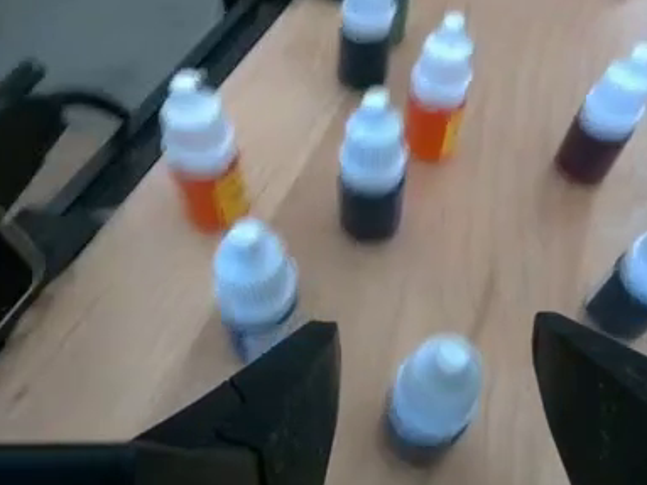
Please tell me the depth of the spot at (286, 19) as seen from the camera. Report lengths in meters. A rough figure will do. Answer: ~0.23 metres
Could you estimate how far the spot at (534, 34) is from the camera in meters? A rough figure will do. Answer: ~0.22 metres
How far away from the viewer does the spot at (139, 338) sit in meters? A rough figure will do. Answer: ~0.15 metres
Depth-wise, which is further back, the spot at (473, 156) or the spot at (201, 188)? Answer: the spot at (473, 156)
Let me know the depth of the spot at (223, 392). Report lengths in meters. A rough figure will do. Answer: ~0.07 metres
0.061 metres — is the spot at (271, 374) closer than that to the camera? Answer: nope
